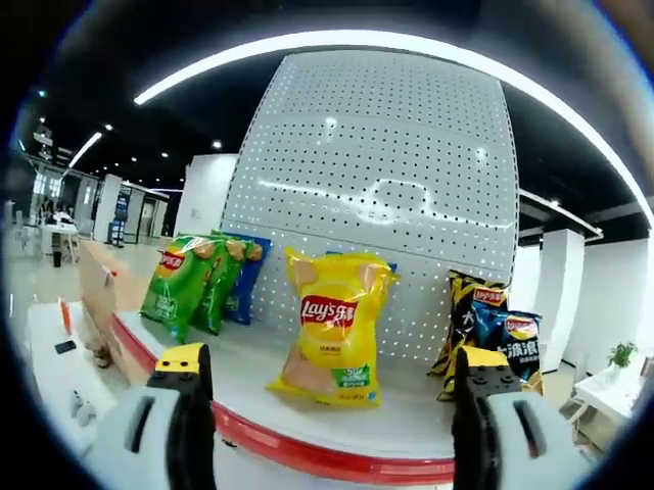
<question>Need depth of pixel 502,226 from the camera. Measure in millimetres.</question>
<answer>368 mm</answer>
<question>Would you say pixel 402,208 or pixel 212,160 is farther from the camera?</question>
<answer>pixel 212,160</answer>
<question>How far is pixel 502,226 to pixel 318,116? Measure in millimetres.</question>
<answer>499 mm</answer>
